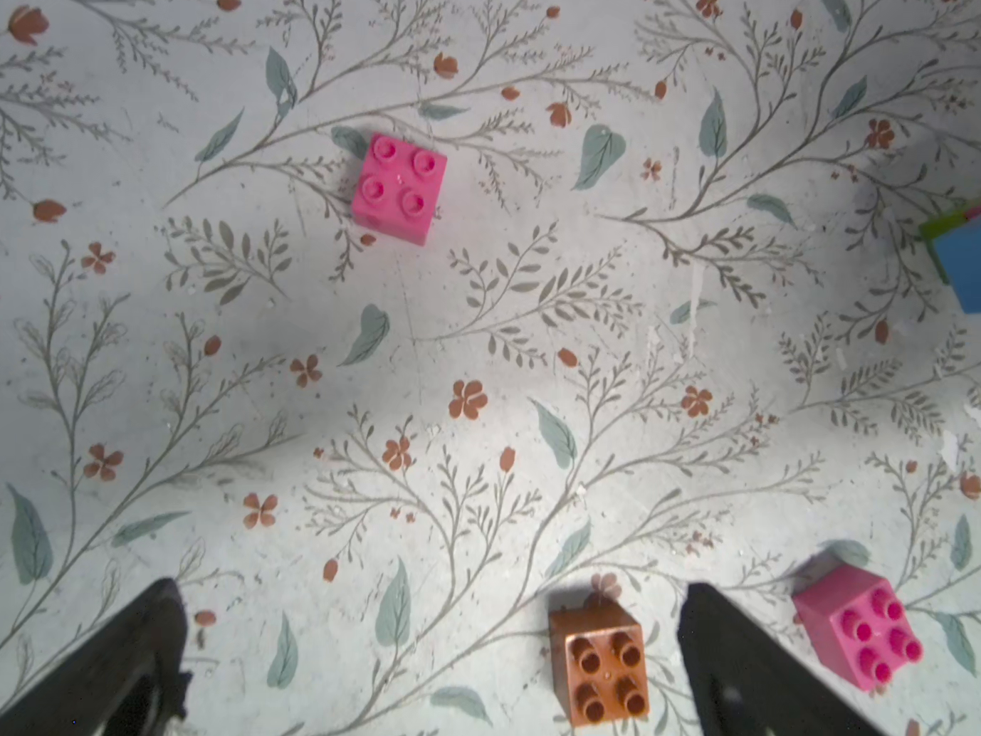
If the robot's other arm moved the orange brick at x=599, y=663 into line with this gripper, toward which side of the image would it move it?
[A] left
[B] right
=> A
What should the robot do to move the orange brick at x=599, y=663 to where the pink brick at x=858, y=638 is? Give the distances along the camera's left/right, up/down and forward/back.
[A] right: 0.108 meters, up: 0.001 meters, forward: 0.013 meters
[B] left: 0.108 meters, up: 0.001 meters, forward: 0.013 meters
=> A
